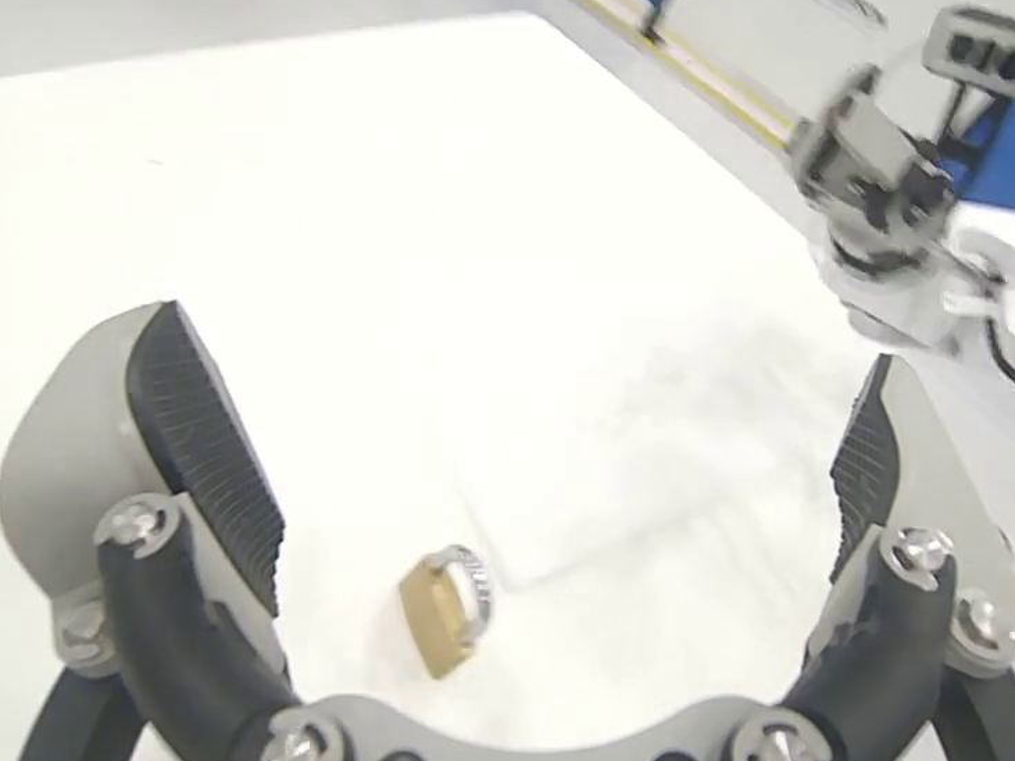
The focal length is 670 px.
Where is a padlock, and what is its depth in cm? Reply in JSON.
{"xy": [440, 615], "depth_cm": 27.0}
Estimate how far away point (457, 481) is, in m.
0.35
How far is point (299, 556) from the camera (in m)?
0.29
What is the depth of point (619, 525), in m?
0.38
